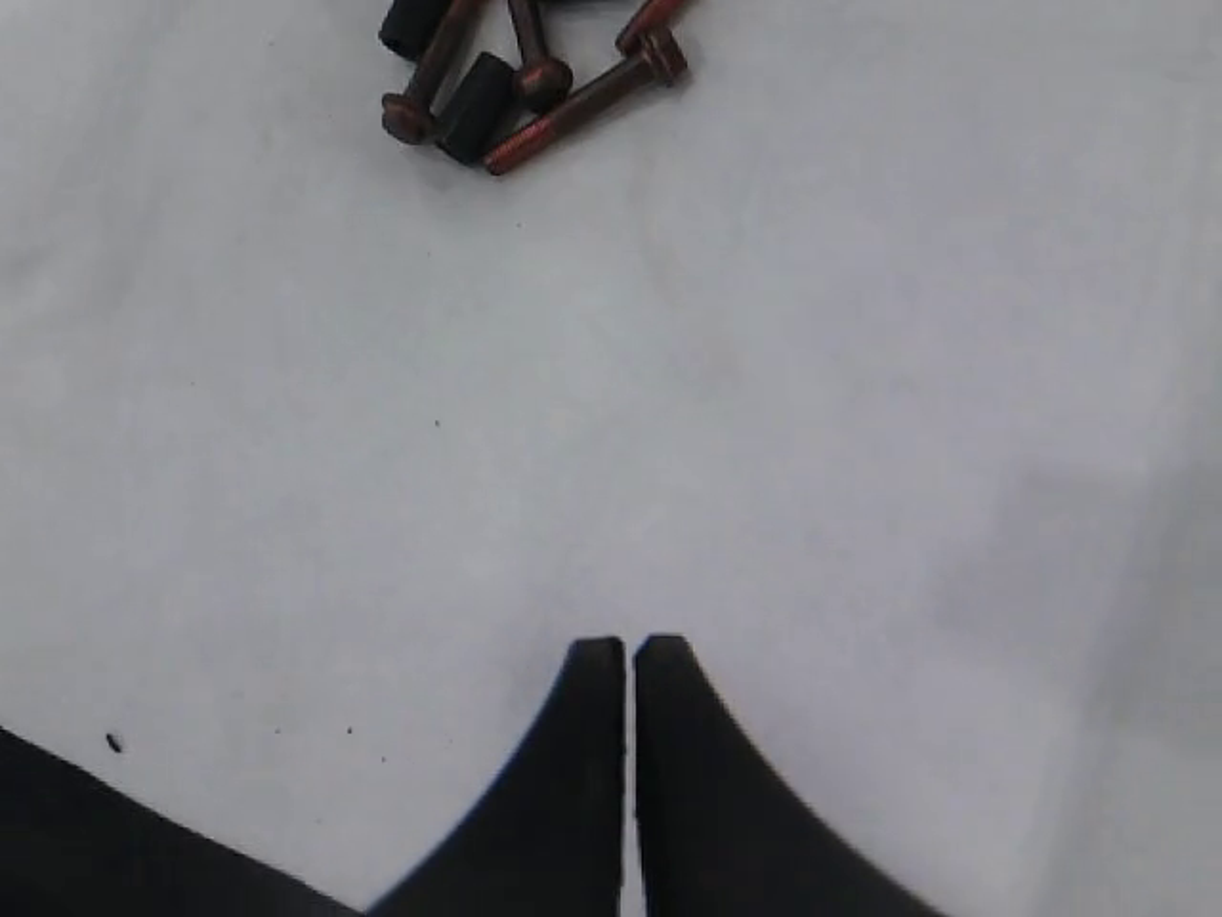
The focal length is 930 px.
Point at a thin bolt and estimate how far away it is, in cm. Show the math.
Position in the image: (659, 62)
Edge pixels: (507, 173), (676, 45)
Size in pixels = sqrt((676 - 507)^2 + (173 - 45)^2) = 212 px
True size: about 6.7 cm
Depth = focal length * true size / size in pixels = 930 * 6.7 / 212 = 29.4 cm
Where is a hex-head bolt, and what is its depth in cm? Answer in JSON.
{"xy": [545, 77], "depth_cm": 29.8}
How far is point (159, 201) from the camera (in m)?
0.34
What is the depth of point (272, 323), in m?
0.32
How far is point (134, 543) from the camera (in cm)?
31.9
